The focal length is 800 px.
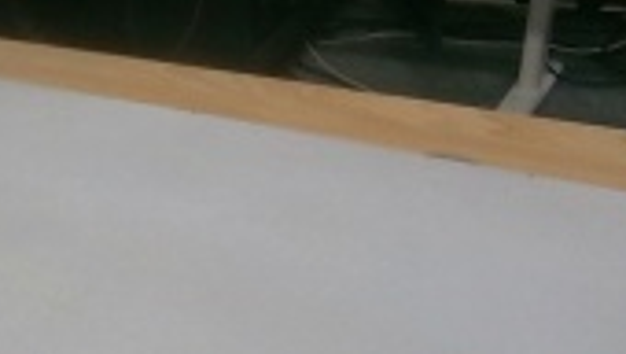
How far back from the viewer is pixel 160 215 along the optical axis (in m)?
0.409

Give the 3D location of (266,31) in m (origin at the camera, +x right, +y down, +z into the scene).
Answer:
(-0.114, -0.333, 1.903)

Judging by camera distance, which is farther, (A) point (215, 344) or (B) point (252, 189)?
(B) point (252, 189)

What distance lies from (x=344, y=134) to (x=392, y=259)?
0.504 ft

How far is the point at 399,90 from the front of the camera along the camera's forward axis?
6.232 ft

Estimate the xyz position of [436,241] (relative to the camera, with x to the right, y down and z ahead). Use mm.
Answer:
(55, 31, 386)

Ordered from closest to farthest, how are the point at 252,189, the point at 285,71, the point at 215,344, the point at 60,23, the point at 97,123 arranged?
the point at 215,344
the point at 252,189
the point at 97,123
the point at 60,23
the point at 285,71

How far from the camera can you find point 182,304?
350mm

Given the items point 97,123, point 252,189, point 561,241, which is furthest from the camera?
point 97,123

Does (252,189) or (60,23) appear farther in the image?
(60,23)

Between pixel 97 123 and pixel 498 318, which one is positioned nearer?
pixel 498 318

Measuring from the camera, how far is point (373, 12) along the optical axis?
2.300m

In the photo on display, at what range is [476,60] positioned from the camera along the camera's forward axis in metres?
2.019

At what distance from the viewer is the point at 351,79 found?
1962 mm

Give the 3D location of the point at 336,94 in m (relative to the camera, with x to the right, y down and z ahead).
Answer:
(0.013, -0.055, 0.564)

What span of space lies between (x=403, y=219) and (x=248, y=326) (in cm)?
10.4

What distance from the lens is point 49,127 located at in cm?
49.8

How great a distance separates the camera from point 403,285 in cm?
35.9

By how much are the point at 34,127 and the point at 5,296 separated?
6.82 inches

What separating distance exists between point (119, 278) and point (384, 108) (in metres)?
0.241

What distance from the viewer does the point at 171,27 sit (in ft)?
5.546

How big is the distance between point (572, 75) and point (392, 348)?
1696 mm

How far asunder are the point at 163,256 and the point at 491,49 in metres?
1.786
